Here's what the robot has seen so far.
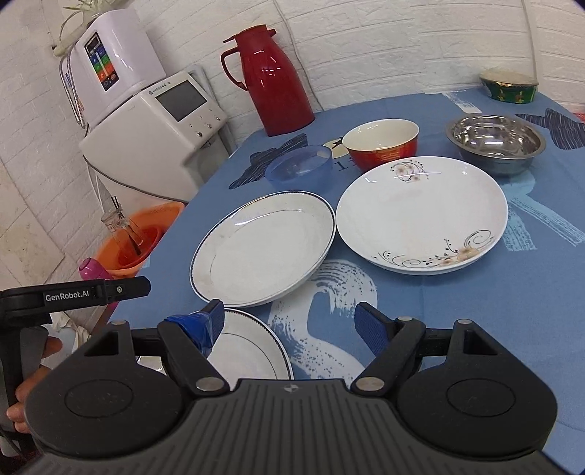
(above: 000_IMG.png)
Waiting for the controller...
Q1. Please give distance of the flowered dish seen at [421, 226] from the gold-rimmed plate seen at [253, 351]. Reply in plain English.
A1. Straight-line distance, the flowered dish seen at [421, 226] to the gold-rimmed plate seen at [253, 351]: 0.203m.

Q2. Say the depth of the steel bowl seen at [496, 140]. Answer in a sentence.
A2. The depth of the steel bowl seen at [496, 140] is 0.289m.

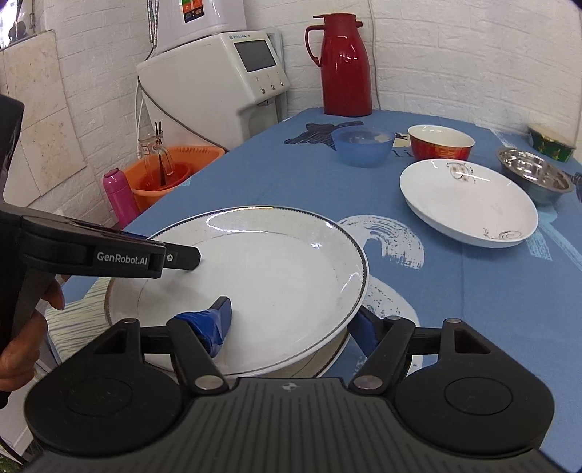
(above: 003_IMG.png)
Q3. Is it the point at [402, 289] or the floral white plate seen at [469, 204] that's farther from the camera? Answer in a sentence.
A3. Of the two, the point at [402, 289] and the floral white plate seen at [469, 204], the farther is the floral white plate seen at [469, 204].

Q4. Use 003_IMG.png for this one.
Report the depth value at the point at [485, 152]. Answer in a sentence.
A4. In camera coordinates, the point at [485, 152] has a depth of 0.423m.

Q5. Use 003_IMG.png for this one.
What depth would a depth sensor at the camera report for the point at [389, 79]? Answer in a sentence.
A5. Seen from the camera, the point at [389, 79] lies at a depth of 0.648m.

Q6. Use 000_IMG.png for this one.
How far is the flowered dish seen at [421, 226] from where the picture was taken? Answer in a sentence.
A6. Seen from the camera, the flowered dish seen at [421, 226] lies at a depth of 0.262m.

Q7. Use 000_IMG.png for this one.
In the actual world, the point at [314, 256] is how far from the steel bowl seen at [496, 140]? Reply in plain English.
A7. Straight-line distance, the point at [314, 256] to the steel bowl seen at [496, 140]: 0.310m.

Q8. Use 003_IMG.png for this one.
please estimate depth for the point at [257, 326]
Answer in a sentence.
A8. Relative to the camera, the point at [257, 326] sits at a depth of 0.144m.

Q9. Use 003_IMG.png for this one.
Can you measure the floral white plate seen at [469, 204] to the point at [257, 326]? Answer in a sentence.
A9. The floral white plate seen at [469, 204] and the point at [257, 326] are 0.296m apart.

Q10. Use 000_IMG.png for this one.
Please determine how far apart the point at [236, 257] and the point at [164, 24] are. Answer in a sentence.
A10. The actual distance between the point at [236, 257] and the point at [164, 24] is close to 0.804m.

